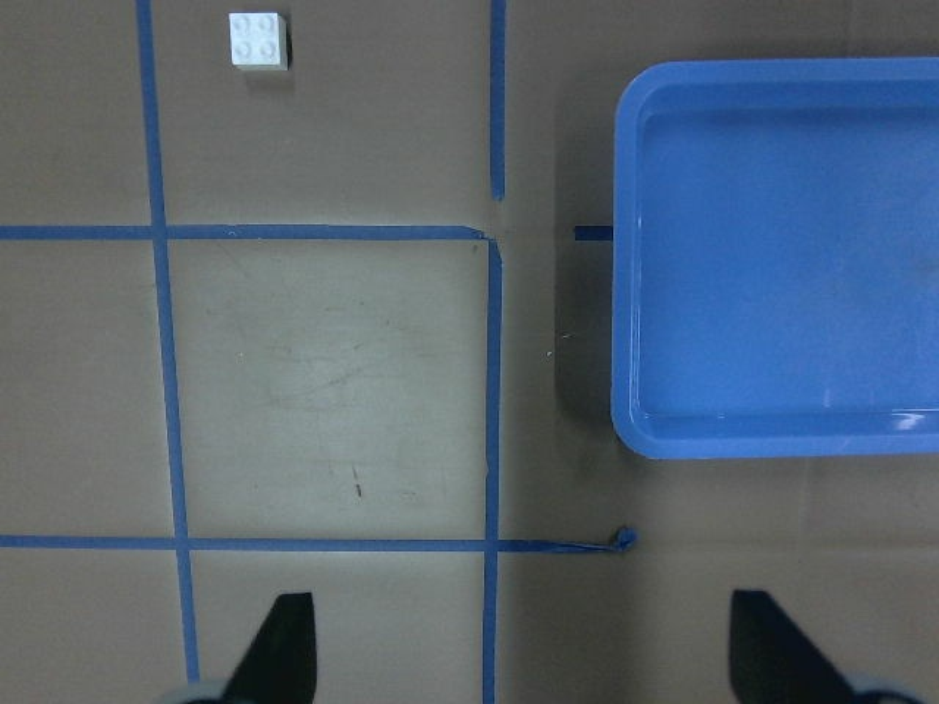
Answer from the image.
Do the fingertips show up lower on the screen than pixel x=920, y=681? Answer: No.
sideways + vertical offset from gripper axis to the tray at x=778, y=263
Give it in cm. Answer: Right by 20.4cm / up by 8.5cm.
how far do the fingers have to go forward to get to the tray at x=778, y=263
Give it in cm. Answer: About 34.2cm.
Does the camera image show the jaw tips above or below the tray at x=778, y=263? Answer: Below.
